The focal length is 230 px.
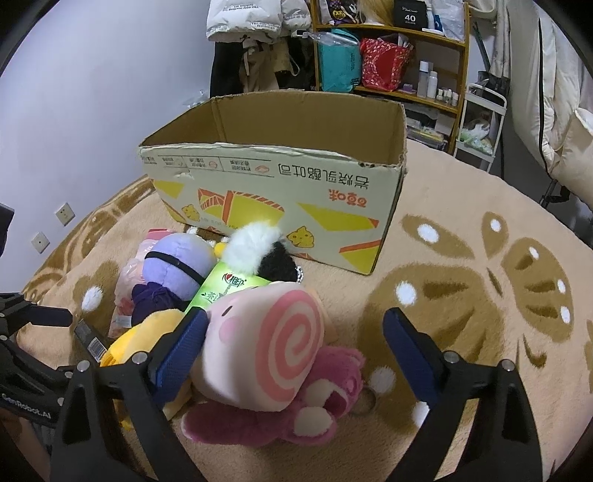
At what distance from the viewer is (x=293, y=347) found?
10.3cm

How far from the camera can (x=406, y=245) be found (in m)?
0.214

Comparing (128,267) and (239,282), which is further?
(128,267)

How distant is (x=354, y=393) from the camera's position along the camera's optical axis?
0.109 m

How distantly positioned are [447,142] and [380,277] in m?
1.027

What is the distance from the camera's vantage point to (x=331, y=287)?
0.632 feet

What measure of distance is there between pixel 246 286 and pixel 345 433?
0.134 meters

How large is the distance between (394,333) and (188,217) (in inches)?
9.23

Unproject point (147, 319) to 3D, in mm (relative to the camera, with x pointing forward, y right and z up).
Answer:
(100, -80, -40)

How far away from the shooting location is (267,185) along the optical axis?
15.5 cm

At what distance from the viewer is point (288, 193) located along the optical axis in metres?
0.154

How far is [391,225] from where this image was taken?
0.233 m

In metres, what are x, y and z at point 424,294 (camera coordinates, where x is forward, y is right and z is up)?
(0.177, 0.115, -0.043)

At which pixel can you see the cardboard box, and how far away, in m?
(281, 185), 0.151 m

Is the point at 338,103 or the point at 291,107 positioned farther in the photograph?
the point at 291,107

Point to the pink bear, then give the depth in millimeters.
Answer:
[322,386], 106 millimeters

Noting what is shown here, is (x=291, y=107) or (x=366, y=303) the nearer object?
(x=366, y=303)

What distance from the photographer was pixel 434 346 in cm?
6.7

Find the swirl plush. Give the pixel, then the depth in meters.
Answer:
(265, 349), 0.090 meters

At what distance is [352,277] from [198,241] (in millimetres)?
142
